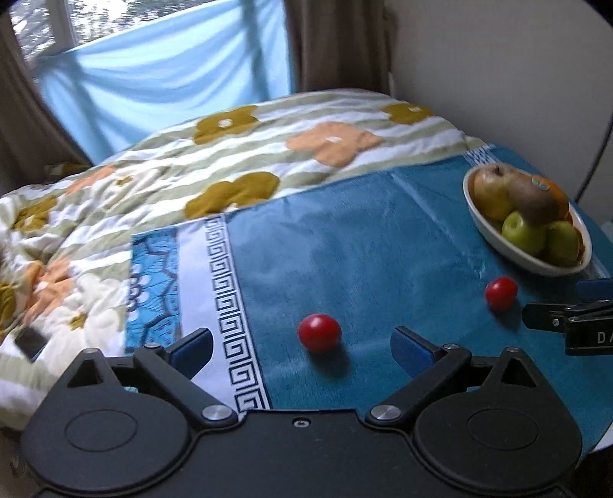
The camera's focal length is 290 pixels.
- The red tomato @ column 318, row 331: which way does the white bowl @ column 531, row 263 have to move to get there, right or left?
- Left.
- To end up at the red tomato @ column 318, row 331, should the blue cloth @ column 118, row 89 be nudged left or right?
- Right.
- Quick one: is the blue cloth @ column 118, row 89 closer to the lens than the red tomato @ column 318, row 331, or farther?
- Farther.
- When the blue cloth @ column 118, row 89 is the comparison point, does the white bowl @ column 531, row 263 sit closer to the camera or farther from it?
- Closer.
